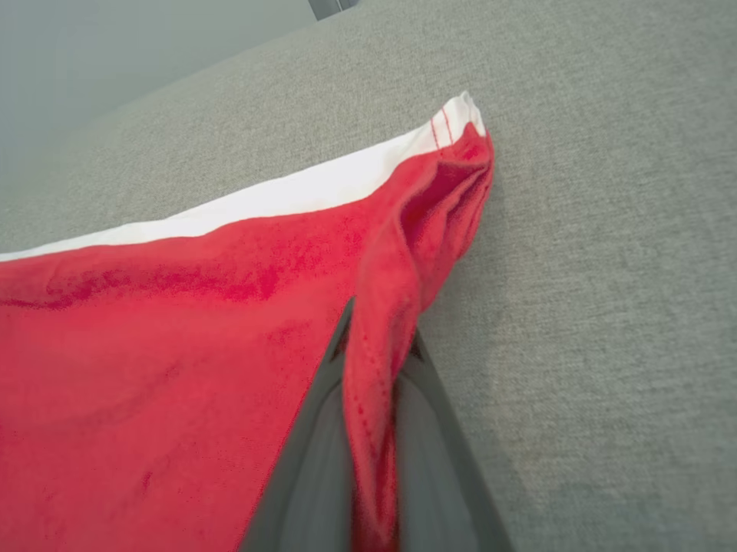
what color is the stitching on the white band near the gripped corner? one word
Red
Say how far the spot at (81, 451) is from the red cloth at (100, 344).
43 millimeters
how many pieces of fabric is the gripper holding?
just one
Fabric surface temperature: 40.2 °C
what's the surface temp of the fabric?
40.2 °C
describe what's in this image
A gripper is pinching the edge of a red cloth with a white border, which is spread over a grey textured surface.
